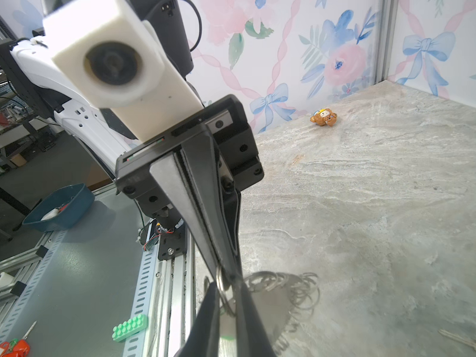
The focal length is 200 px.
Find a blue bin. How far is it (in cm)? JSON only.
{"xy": [81, 205], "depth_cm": 71.9}
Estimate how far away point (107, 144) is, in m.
0.393
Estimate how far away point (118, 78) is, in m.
0.087
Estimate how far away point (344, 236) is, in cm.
36.1
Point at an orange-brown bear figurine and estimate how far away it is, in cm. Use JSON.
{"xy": [325, 118], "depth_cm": 58.4}
